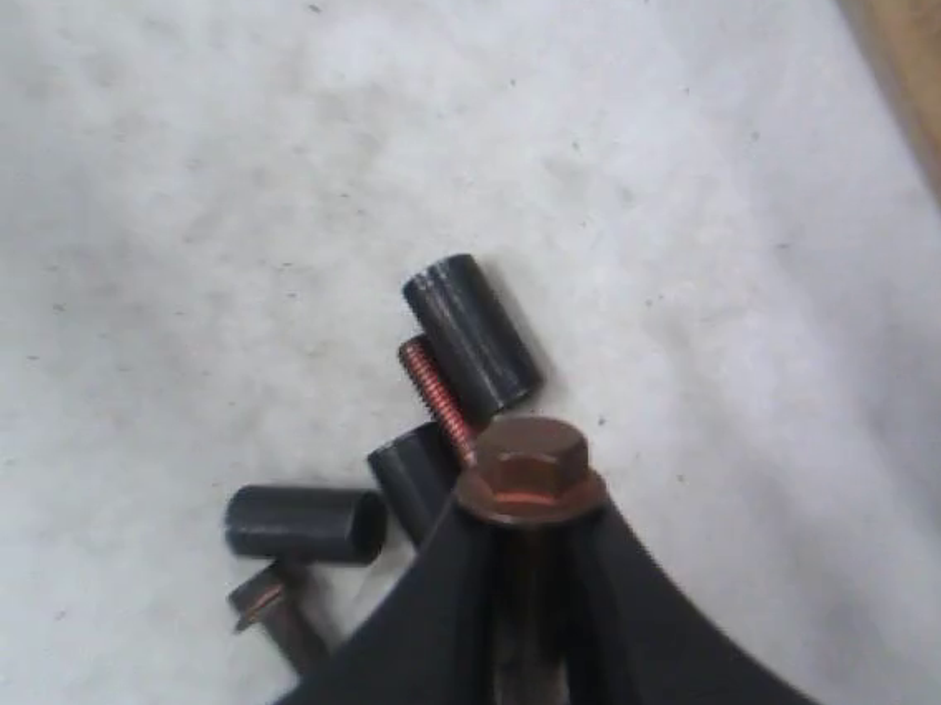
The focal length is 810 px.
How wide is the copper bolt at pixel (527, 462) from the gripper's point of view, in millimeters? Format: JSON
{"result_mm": 18}
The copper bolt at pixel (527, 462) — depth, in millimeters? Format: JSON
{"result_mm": 102}
